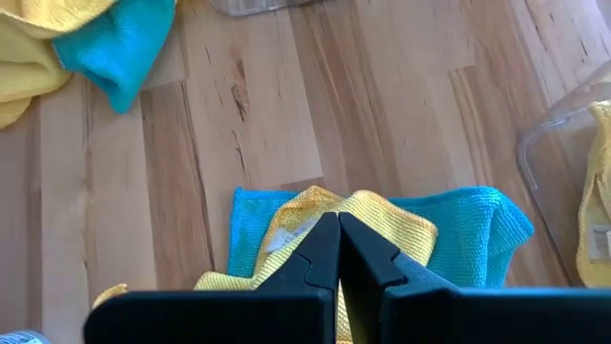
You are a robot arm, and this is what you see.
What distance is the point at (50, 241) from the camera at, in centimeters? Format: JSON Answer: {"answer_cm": 23.5}
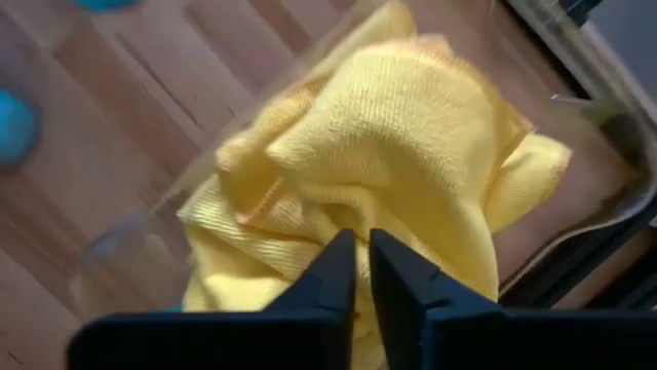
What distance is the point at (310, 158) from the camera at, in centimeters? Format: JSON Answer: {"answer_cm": 13.5}
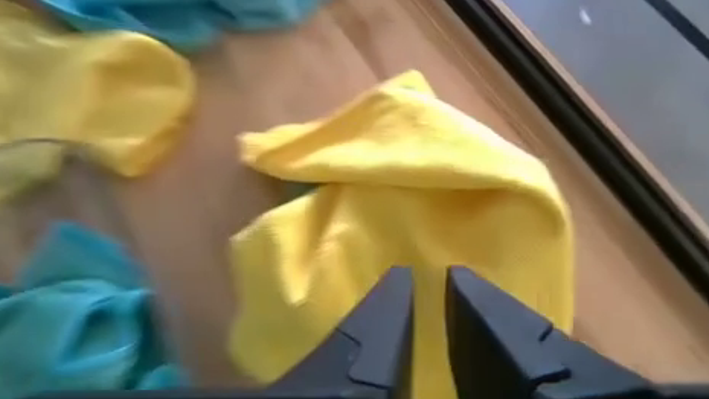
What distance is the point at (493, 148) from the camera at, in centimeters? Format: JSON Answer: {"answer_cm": 23.0}
